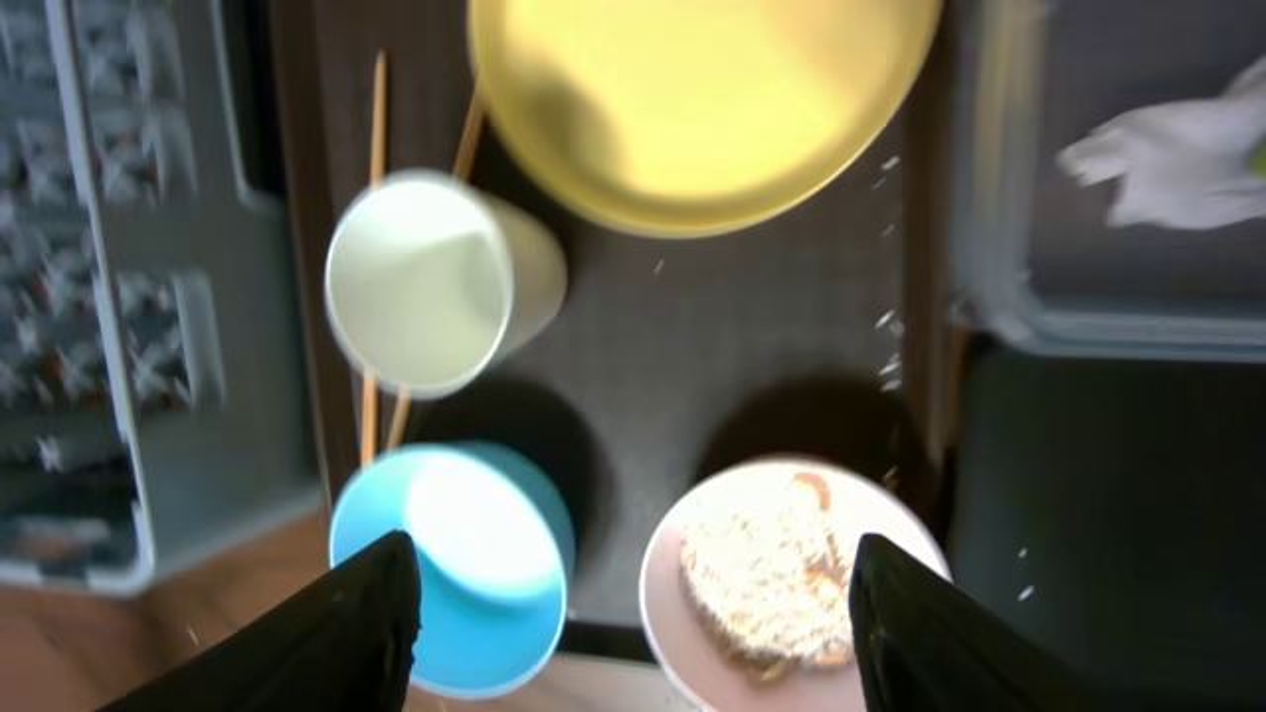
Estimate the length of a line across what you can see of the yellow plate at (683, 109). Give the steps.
Real span ≈ 16.4 cm
Edge pixels: (493, 118), (889, 118)
Span in the image = 889 - 493 = 396 px
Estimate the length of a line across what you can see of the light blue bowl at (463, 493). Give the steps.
Real span ≈ 11.9 cm
Edge pixels: (392, 453), (541, 668)
Span in the image = √((541 - 392)² + (668 - 453)²) = 262 px
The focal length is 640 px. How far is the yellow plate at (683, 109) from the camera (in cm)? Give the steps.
Depth = focal length · real span / span in the image = 640 · 16.4 / 396 = 26.5 cm
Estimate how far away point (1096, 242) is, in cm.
24.2
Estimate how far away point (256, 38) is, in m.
0.317
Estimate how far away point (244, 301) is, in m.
0.309
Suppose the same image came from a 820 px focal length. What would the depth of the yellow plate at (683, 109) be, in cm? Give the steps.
Depth = focal length · real span / span in the image = 820 · 16.4 / 396 = 34.0 cm
